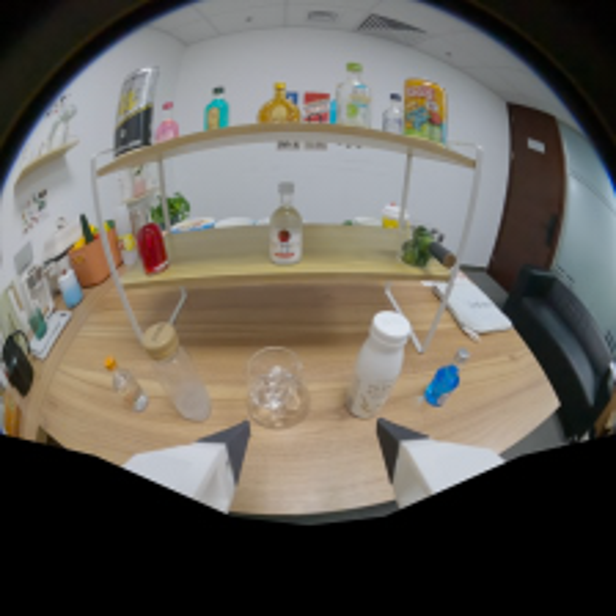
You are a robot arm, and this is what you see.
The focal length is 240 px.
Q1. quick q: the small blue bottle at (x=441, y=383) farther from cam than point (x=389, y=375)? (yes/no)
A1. Yes

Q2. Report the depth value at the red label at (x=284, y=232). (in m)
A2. Approx. 0.263 m

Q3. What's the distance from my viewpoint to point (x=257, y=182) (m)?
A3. Approx. 1.797 m

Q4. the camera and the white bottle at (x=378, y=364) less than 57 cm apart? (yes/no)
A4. Yes

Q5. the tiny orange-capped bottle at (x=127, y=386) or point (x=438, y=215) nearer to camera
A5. The tiny orange-capped bottle at (x=127, y=386)

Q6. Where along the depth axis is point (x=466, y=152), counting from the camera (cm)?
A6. Approx. 161.7 cm

